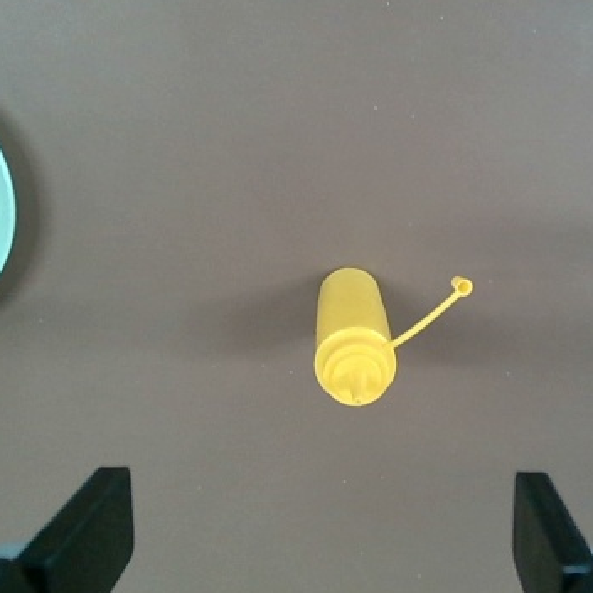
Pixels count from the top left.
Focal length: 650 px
Q: Does the TCP fall short of the yellow bottle @ [354, 336] after 30 cm along its heading? Answer yes or no.
A: no
Q: Sideways move to line up with the yellow bottle @ [354, 336], please.
A: right: 0.3 cm
